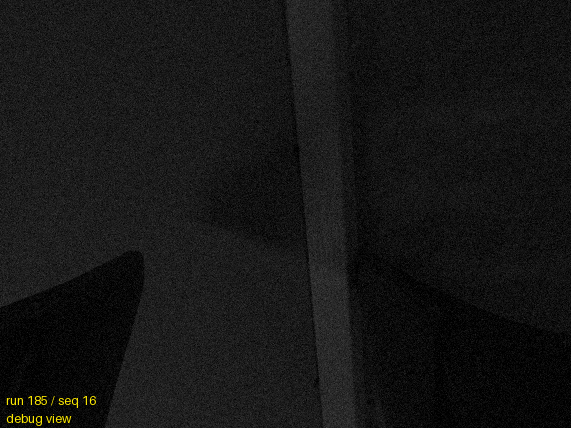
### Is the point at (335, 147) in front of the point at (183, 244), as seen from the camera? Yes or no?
yes

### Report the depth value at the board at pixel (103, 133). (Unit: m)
about 0.19 metres

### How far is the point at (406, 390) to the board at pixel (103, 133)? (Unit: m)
about 0.17 metres

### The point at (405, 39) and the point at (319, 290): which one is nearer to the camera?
the point at (405, 39)

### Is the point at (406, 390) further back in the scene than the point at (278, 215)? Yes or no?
no

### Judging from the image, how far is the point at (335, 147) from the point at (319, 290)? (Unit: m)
about 0.06 metres

